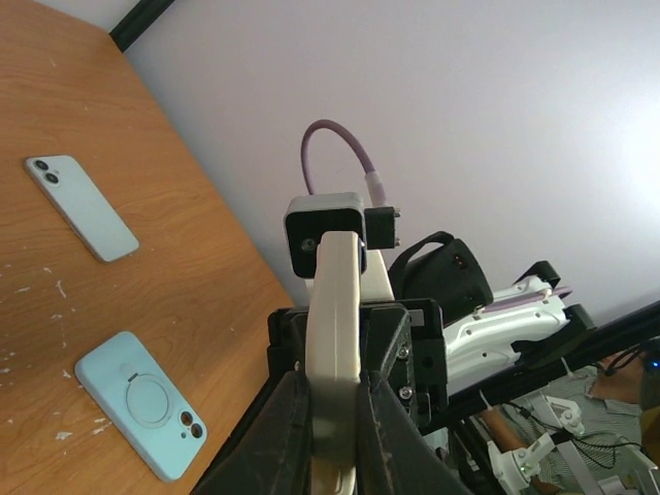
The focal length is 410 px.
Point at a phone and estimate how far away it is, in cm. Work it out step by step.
Location: (60, 175)
Endpoints: (45, 157), (121, 256)
Size in the image = √((121 - 45)² + (256 - 157)²) = 125 px
Actual size ≈ 14.4 cm
Depth = focal length · actual size / size in the image = 410 · 14.4 / 125 = 47.2 cm
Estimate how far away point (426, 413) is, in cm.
22.1
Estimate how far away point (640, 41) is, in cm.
63.6
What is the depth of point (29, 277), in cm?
38.6
